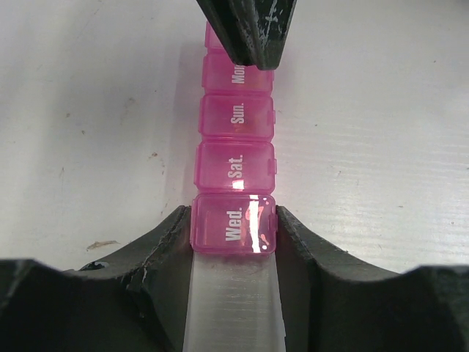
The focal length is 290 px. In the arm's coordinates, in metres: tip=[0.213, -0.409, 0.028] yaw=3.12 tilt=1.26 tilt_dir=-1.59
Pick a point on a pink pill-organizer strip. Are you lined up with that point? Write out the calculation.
Pink pill-organizer strip: pixel (233, 221)
Spot straight below the gripper: (235, 213)
Gap right in the image ≈ -0.001 m
Gap up in the image ≈ -0.009 m
Image right, in the arm's axes = (cos(yaw), sin(yaw)) = (cos(3.12), sin(3.12)) = (-1.000, 0.022)
Image up, in the arm's axes = (-sin(yaw), cos(yaw)) = (-0.022, -1.000)
Move = gap right × image right + gap up × image up = -0.001 × (-1.000, 0.022) + (-0.009) × (-0.022, -1.000) = (0.001, 0.009) m
Goal = tip + move = (0.213, -0.409) + (0.001, 0.009) = (0.214, -0.400) m
Distance to move = √(0.001² + 0.009²) = 0.009 m
Lined up (within 0.02 m)? 0.009 < 0.02, so yes
